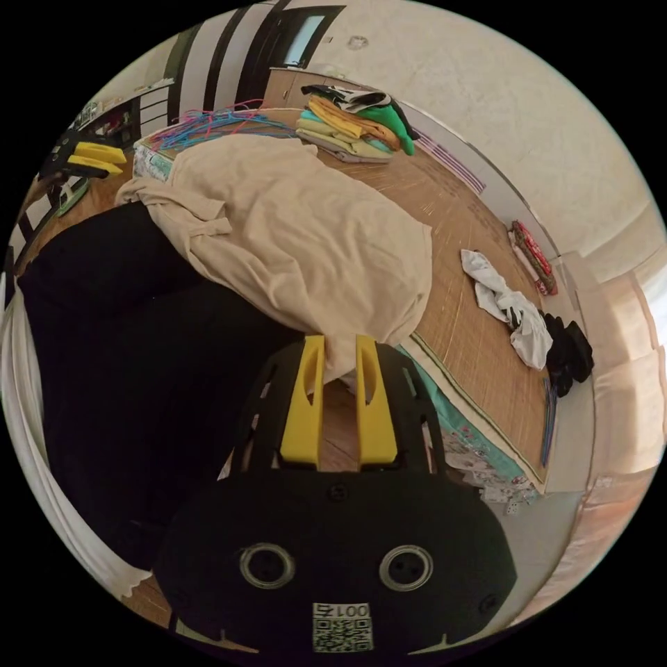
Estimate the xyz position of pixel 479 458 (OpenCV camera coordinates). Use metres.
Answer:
(0.375, 0.311, 0.365)

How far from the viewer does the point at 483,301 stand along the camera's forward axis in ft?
1.393

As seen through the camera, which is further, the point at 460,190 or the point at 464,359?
the point at 460,190

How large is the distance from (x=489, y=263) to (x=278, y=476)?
78.6 cm

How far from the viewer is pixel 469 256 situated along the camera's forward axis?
44.3cm

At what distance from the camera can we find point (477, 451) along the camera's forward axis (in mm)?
339

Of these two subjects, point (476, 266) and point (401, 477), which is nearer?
point (401, 477)

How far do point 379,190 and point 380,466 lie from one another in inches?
22.82

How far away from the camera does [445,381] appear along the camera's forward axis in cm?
29.2

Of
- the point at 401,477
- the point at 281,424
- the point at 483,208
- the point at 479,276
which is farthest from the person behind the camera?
the point at 483,208

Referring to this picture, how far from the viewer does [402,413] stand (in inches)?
2.81

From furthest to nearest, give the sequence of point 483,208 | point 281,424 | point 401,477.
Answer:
point 483,208 > point 281,424 > point 401,477

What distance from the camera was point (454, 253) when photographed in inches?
17.81

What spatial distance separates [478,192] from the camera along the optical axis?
110.3cm

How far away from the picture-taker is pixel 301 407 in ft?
0.242

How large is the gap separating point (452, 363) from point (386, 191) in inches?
18.43

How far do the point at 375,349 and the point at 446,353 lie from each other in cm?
26.5

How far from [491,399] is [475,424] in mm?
77

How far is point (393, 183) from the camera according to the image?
48.5 centimetres

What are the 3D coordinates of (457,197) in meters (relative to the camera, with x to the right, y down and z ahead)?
(0.671, -0.770, 0.771)

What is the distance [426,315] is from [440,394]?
138 millimetres

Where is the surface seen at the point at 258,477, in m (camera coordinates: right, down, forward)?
(-0.023, 0.041, 0.047)

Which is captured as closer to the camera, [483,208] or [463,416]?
[463,416]
